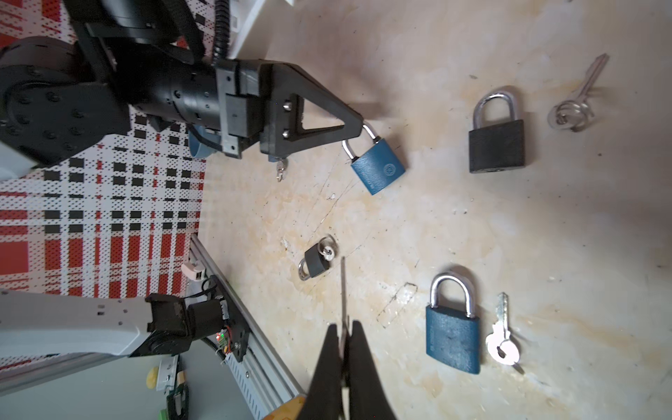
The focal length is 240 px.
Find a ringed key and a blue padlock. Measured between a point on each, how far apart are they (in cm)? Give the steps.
Ringed key: pixel (578, 102), depth ~ 12.7 cm
Blue padlock: pixel (378, 167), depth ~ 21.0 cm
Offset across the image ~ 9.7 cm
Depth offset = 21.0 - 12.7 = 8.3 cm
Distance = sqrt(offset across the image**2 + depth offset**2) = sqrt(9.7**2 + 8.3**2) = 12.8 cm
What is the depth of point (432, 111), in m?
0.197
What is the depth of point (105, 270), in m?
0.588
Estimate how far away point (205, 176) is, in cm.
62.2
